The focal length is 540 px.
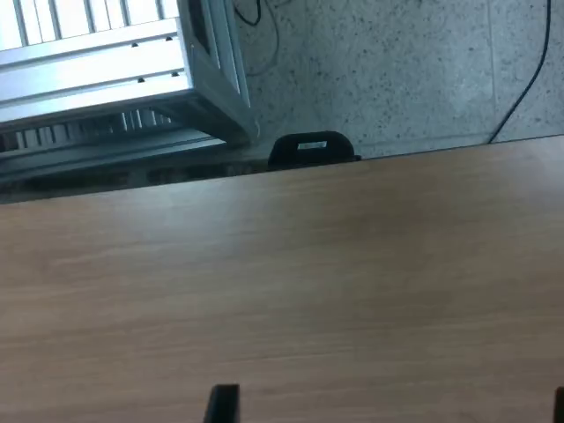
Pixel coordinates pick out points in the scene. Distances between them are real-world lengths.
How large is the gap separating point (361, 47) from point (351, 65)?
0.045 m

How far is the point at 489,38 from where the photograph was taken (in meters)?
1.172

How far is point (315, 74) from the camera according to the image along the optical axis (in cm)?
119.1

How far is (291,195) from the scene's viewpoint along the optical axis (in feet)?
1.711

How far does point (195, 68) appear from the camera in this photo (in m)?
0.463

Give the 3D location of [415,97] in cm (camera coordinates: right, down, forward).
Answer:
(29.4, -25.4, 118.6)

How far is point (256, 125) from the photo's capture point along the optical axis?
1120 millimetres

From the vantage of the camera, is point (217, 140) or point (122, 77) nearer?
point (122, 77)

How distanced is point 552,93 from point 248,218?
0.935 m

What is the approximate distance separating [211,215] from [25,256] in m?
0.189

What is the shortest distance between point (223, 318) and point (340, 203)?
6.40 inches

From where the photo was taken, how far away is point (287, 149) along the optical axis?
2.737 ft

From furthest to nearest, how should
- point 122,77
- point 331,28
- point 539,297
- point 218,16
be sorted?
1. point 331,28
2. point 218,16
3. point 539,297
4. point 122,77

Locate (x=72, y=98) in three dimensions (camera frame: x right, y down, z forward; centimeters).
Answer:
(-17.4, -9.6, 45.3)

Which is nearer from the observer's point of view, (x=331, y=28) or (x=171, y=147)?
(x=171, y=147)

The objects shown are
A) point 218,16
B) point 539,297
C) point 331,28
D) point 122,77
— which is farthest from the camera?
point 331,28

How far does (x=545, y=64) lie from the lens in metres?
1.172

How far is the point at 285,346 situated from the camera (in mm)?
534

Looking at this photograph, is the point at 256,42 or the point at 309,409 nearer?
the point at 309,409

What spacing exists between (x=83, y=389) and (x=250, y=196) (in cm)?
25.7

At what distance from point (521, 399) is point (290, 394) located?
0.223m

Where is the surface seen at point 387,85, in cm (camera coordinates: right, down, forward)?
(23.3, -27.9, 118.6)

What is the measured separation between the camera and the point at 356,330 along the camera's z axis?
1.737 feet
